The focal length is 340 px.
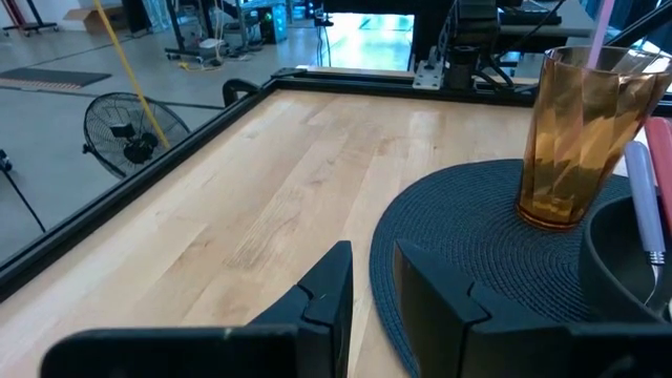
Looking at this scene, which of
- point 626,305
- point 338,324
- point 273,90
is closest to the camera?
point 338,324

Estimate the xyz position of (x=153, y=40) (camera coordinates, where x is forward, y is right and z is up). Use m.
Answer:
(5.087, -2.794, 2.297)

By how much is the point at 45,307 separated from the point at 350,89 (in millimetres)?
569

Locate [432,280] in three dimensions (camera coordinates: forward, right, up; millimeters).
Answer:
(76, 21, -20)

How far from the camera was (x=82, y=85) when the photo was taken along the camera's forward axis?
340.8cm

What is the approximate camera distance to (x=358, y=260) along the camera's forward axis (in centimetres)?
32.0

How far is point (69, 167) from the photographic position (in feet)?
7.13

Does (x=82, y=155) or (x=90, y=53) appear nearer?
(x=82, y=155)

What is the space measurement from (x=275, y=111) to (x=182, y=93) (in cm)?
308.9

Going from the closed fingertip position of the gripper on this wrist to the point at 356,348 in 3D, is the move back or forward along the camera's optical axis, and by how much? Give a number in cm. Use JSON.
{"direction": "forward", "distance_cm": 14.1}

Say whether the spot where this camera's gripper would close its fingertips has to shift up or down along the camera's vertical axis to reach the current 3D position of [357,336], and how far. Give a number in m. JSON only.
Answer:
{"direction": "down", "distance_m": 0.090}

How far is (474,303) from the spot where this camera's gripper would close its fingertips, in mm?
47

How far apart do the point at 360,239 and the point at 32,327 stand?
284 millimetres

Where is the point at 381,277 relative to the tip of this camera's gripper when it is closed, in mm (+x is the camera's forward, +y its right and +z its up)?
(190, 28, -56)

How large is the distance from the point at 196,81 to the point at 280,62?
98.4 centimetres

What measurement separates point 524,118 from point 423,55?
40.2cm

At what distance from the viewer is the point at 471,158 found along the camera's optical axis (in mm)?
465

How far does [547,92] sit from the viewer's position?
0.950 ft

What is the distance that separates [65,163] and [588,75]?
2807 millimetres

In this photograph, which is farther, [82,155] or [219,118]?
[82,155]

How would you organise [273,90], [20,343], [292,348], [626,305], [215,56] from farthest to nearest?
[215,56]
[273,90]
[20,343]
[626,305]
[292,348]

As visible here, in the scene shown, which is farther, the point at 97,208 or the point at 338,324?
the point at 97,208

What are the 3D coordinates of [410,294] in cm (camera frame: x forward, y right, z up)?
(8.8, 1.8, -2.7)

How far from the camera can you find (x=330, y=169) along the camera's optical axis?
0.45 metres

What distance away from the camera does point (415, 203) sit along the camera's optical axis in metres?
0.38

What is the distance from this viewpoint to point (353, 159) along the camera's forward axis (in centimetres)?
47.2

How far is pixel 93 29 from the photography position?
212.66 inches
